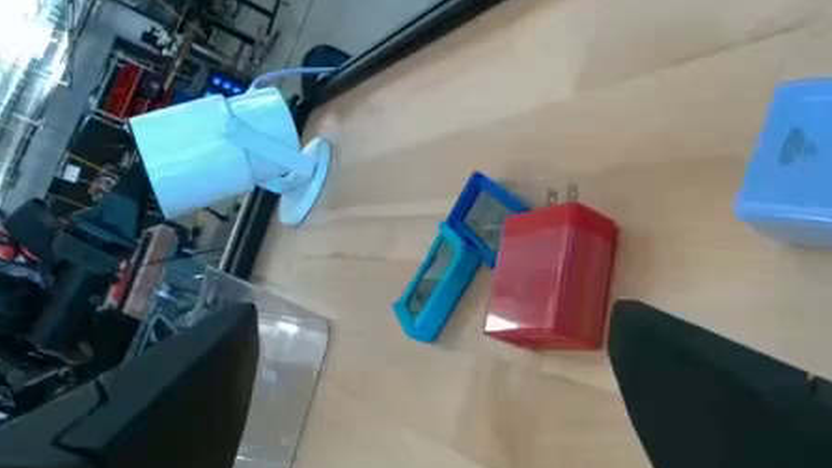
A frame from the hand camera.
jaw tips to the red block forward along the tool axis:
0.117 meters.
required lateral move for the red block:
Right.
